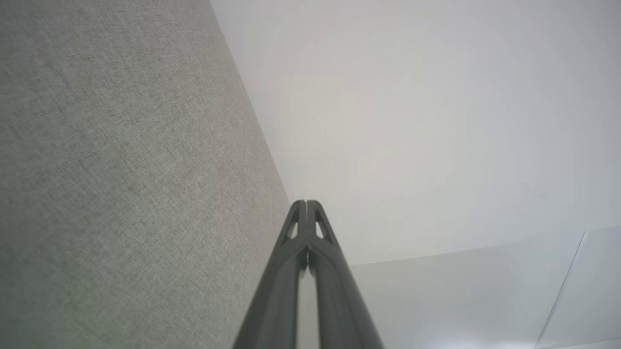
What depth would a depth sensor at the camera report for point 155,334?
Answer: It's roughly 15.4 cm from the lens.
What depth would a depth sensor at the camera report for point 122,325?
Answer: It's roughly 13.7 cm from the lens.
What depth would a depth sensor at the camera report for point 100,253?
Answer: It's roughly 13.3 cm from the lens.
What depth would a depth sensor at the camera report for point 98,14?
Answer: It's roughly 16.0 cm from the lens.
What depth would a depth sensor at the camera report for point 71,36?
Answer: It's roughly 13.8 cm from the lens.
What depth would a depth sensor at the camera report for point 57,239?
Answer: It's roughly 11.5 cm from the lens.
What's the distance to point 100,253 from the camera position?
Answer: Its depth is about 13.3 cm.
